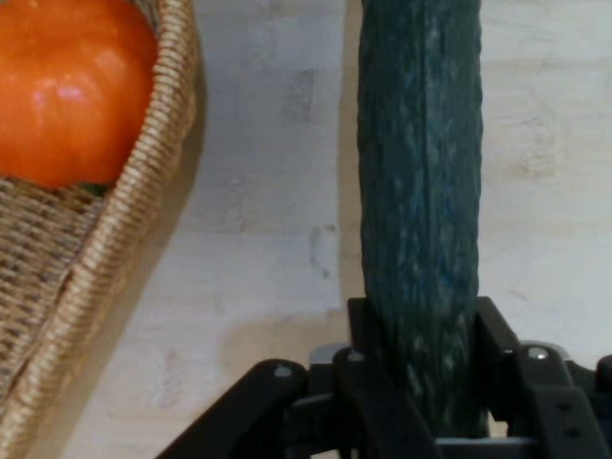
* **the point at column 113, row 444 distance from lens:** 0.271 m
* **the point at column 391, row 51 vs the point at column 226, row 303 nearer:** the point at column 391, row 51
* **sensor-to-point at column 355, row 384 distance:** 0.123 m
